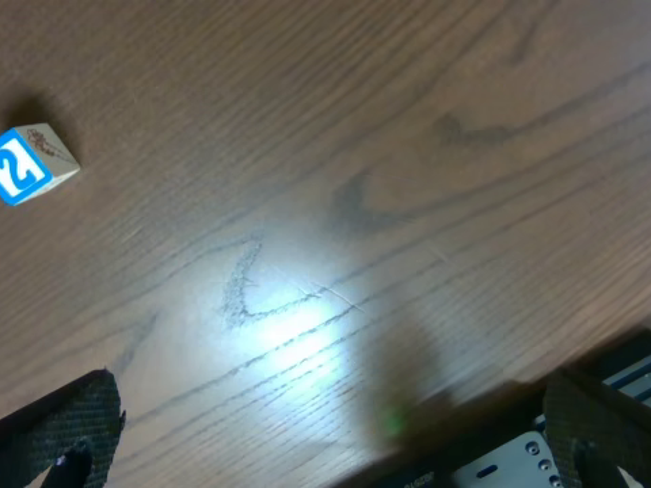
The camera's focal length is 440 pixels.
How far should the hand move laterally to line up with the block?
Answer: 149 millimeters left
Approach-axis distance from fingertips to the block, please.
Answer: 141 millimeters
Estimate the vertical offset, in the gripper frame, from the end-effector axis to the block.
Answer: 17 millimeters up
